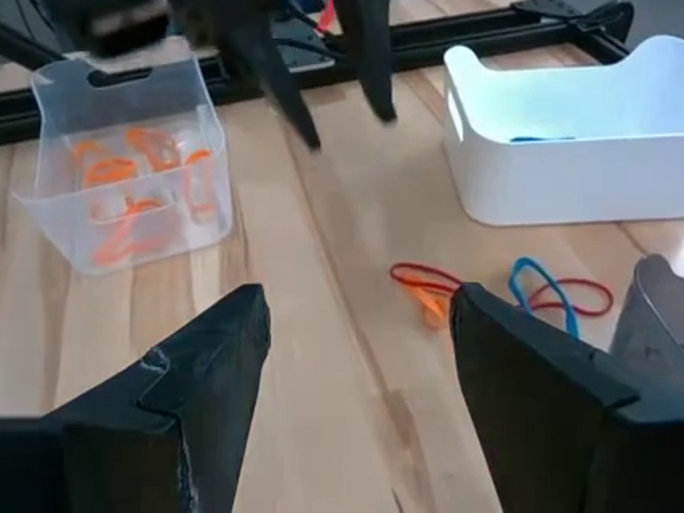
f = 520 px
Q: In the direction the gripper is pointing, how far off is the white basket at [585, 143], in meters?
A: 0.228 m.
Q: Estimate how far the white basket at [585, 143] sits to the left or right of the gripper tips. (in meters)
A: Right 0.157 m.
